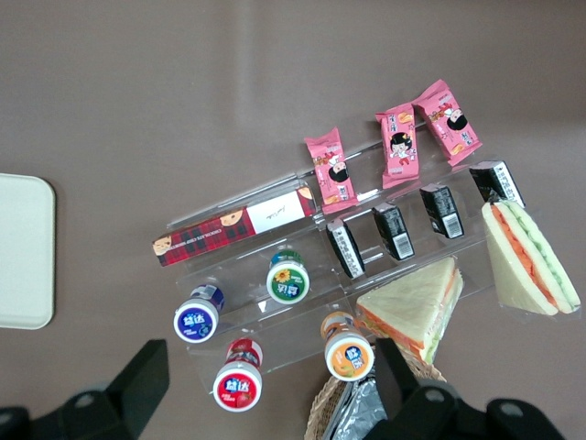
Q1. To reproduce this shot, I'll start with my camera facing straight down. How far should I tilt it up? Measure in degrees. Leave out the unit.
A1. 8

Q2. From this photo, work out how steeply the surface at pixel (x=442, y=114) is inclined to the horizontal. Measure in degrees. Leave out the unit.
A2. 1

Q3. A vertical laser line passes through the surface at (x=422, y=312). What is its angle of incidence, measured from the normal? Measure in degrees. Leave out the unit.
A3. 70

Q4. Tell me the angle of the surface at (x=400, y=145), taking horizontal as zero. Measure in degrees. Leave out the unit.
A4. 2

